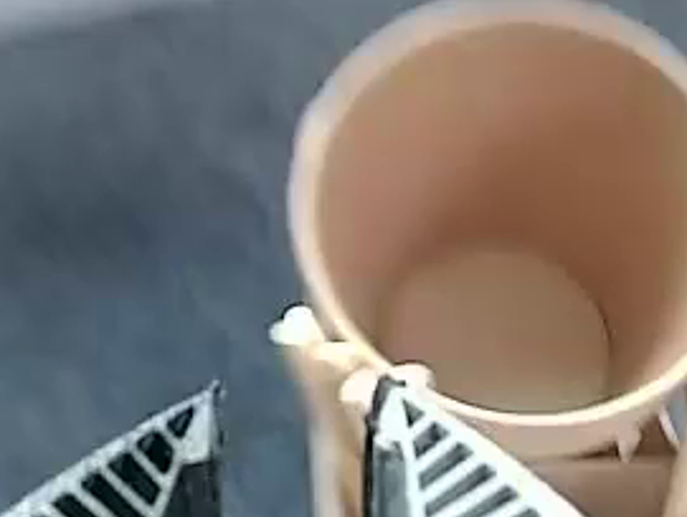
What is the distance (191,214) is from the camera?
40.4 cm

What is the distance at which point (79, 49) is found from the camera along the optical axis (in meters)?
0.436

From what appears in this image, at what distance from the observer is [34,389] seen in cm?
38.0

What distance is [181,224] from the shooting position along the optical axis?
0.403m

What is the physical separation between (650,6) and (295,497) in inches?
8.91

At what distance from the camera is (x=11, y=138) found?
421mm

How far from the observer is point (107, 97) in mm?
427

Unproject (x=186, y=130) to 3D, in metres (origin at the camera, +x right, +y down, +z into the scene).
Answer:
(-0.058, -0.047, 0.419)

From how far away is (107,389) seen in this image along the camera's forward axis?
37.9cm

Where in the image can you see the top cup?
(526, 206)

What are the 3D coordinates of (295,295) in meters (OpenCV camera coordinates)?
(-0.016, 0.013, 0.389)

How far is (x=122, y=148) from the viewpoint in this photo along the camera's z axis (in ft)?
1.368
